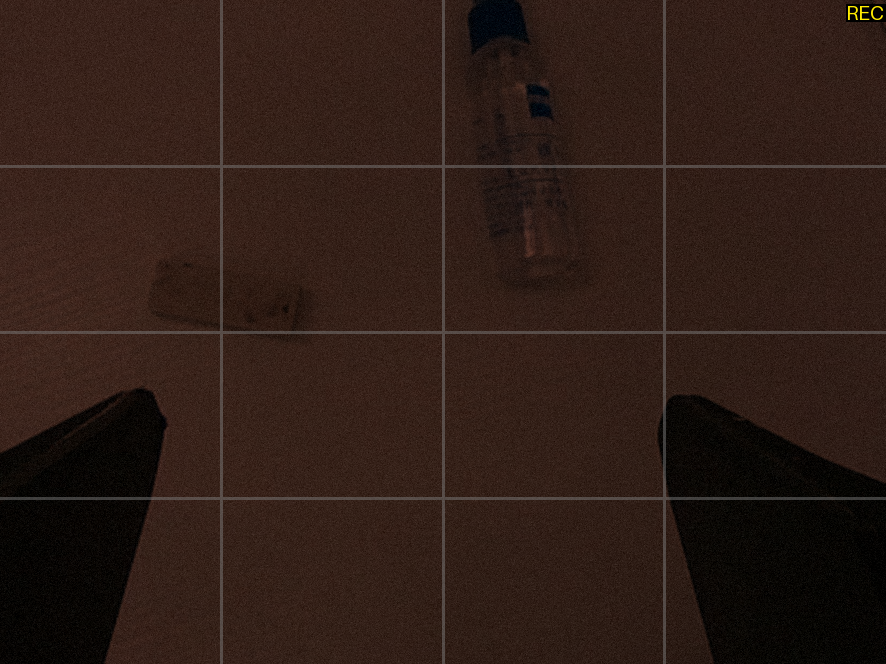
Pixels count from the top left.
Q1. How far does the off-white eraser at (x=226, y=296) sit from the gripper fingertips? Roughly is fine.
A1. About 17 cm

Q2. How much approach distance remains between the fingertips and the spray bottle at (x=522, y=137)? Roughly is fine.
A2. About 16 cm

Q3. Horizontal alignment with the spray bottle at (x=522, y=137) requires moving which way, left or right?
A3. Right

